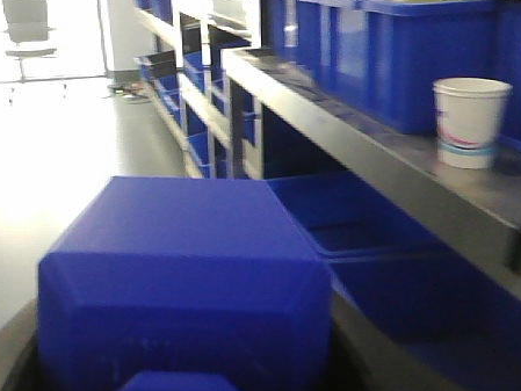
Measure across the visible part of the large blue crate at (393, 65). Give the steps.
True size ≈ 17.1 cm
Opposite edges: (389, 124), (399, 3)
Size in pixels = √((399 - 389)² + (124 - 3)²) = 121 px
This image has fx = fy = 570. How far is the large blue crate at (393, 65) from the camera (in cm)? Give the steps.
Depth = focal length · true size / size in pixels = 570 · 17.1 / 121 = 80.6 cm
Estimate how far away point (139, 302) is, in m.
0.09
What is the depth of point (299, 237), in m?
0.10
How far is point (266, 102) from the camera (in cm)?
121.4
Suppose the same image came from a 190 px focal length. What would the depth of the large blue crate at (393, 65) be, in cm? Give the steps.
Depth = focal length · true size / size in pixels = 190 · 17.1 / 121 = 26.9 cm
